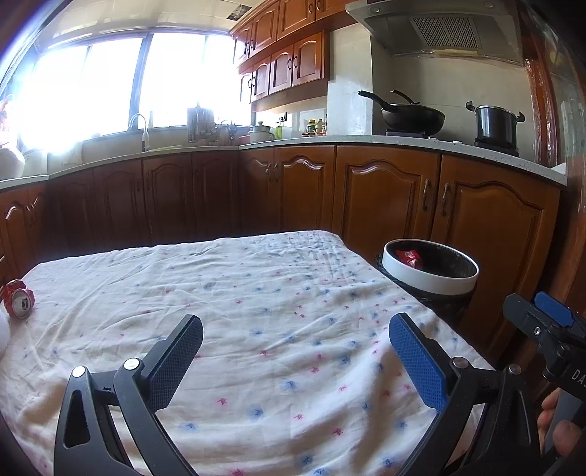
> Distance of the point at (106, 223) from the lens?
103.4 centimeters
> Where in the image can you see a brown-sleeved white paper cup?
not in this picture
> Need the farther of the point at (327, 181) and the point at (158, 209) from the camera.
the point at (158, 209)
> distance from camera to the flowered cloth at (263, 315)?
27.0 centimeters
